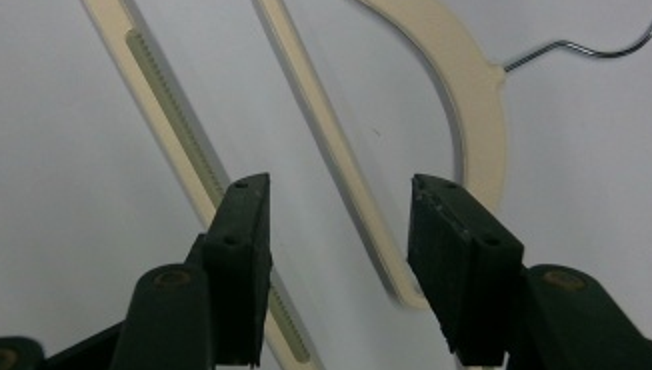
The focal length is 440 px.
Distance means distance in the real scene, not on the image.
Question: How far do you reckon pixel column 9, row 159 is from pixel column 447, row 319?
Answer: 17.4 cm

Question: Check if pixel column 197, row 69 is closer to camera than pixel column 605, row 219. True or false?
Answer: true

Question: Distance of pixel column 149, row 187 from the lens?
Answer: 17.3 cm

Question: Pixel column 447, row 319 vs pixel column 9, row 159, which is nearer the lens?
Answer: pixel column 447, row 319

